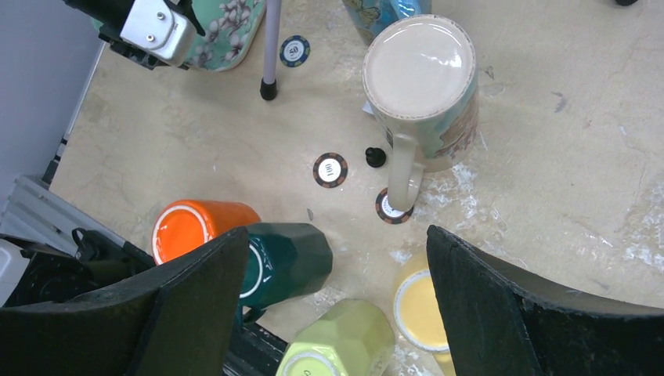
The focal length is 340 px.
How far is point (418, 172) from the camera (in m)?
0.31
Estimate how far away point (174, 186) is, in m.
0.45
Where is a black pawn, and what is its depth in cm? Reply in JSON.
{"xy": [374, 153], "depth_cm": 34.3}
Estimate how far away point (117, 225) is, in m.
0.48
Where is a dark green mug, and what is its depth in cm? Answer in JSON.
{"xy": [289, 262], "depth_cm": 29.1}
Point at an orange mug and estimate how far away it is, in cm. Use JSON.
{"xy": [192, 221], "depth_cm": 33.3}
